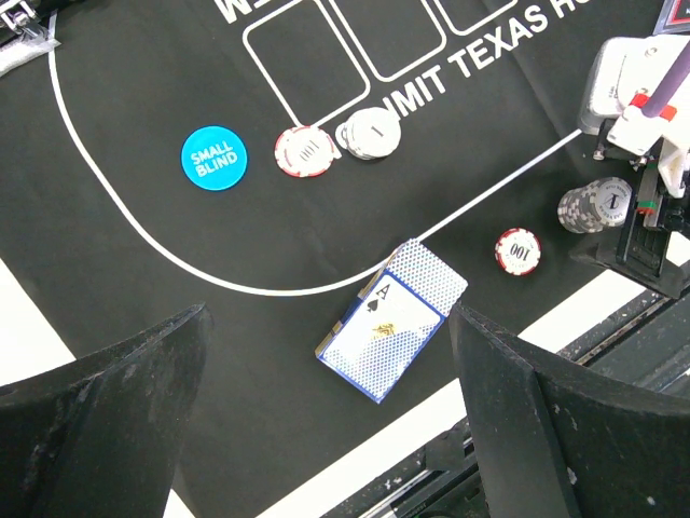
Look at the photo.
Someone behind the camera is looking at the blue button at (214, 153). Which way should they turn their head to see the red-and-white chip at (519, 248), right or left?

right

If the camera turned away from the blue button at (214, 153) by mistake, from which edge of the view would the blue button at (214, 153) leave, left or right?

left

